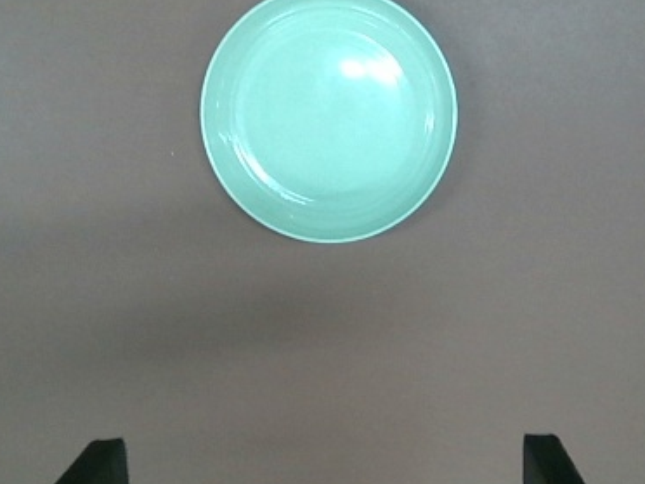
Own-frame vertical TCP shift toward the glossy mint green round plate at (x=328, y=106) ... up
the glossy mint green round plate axial distance ahead of gripper (mm) ... 383
